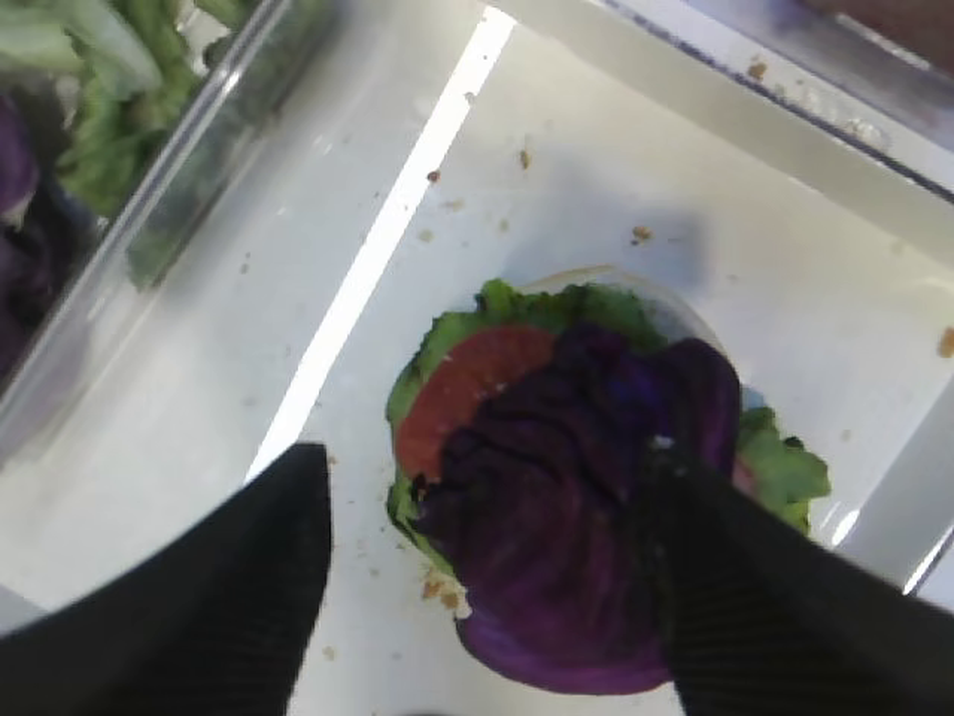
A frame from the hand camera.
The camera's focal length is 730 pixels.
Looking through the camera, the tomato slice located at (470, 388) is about 19.1 cm away.
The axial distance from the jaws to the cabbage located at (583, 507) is 3.1 cm.
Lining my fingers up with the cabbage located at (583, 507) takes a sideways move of 2.2 cm to the right.
